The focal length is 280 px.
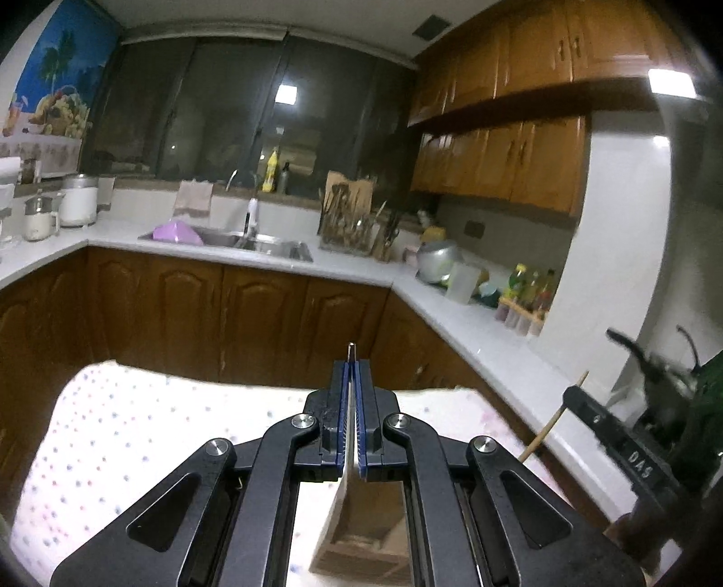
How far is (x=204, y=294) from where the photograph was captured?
41.11 inches

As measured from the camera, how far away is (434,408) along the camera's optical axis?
485 millimetres

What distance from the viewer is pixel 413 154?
1.731m

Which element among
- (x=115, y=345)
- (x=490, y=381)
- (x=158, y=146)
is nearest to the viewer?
(x=490, y=381)

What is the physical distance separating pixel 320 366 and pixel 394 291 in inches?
19.89

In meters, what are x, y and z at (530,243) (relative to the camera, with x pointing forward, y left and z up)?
(1.088, -0.854, 0.248)

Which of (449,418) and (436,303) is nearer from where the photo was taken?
(449,418)

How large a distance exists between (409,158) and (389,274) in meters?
0.978

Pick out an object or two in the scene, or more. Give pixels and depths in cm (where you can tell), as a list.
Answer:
- purple bowl (176, 232): 109.5 cm
- steel sink (270, 244)

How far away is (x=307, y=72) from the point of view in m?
1.388

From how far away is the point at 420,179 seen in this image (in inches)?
63.13

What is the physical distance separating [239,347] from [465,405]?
3.223 ft

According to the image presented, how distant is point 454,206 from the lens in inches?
66.87

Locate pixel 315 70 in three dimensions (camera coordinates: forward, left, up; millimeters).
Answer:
(1392, 218, 1498)

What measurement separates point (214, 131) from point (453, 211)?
1645mm

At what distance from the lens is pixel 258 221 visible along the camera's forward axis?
1486 mm

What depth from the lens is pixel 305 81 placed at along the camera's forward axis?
141.0 cm

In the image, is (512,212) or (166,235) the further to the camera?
(512,212)
